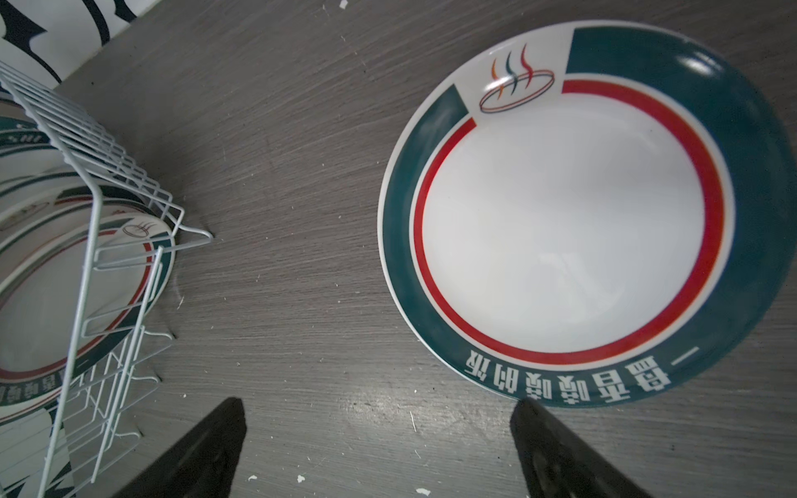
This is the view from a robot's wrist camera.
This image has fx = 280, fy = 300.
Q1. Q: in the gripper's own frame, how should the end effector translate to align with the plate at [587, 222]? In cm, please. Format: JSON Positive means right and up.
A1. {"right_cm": 11.2, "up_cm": 3.2}

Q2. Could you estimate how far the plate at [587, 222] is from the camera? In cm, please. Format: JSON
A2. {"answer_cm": 15.5}

